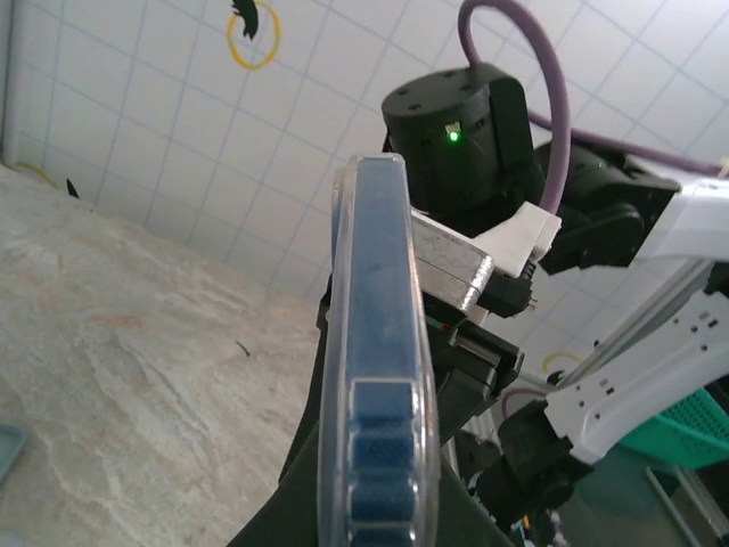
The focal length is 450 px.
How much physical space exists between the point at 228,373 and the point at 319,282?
280 millimetres

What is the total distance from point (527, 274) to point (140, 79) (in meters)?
0.626

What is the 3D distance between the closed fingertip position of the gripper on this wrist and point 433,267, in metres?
0.072

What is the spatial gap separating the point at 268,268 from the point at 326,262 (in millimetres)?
98

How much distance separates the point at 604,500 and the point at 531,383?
223 mm

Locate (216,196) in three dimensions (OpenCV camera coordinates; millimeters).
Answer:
(-224, -121, 681)

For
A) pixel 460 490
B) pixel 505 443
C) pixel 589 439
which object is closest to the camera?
pixel 460 490

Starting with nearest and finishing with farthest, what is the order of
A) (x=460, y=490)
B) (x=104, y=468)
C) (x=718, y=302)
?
1. (x=460, y=490)
2. (x=104, y=468)
3. (x=718, y=302)

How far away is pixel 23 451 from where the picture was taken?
0.346 m

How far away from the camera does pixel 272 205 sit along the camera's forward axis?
0.687 meters

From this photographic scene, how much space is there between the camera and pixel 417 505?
46 mm

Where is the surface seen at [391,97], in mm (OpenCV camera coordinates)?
(16, -99, 247)

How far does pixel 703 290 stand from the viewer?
40.2cm

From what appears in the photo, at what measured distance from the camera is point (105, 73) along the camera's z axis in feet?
1.954

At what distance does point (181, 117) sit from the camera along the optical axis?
0.623 m

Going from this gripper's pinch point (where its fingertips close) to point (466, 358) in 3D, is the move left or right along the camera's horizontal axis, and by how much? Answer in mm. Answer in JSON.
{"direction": "right", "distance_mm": 46}

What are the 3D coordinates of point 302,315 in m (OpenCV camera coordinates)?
(-0.089, 0.057, 0.654)

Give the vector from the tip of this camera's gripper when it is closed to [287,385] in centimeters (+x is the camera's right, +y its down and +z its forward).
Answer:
(-9.1, 9.8, 43.5)

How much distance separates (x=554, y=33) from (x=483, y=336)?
1.698 feet

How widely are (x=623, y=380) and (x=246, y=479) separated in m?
0.370

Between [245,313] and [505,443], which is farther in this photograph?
[245,313]

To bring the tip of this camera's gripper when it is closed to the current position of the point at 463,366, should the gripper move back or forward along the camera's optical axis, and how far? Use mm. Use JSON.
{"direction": "forward", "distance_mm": 108}

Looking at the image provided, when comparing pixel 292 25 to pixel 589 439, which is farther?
pixel 292 25

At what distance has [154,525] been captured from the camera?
349 millimetres

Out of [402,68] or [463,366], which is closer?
[463,366]

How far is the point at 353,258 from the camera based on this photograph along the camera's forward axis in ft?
0.221

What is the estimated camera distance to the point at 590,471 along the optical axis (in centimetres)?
44.6
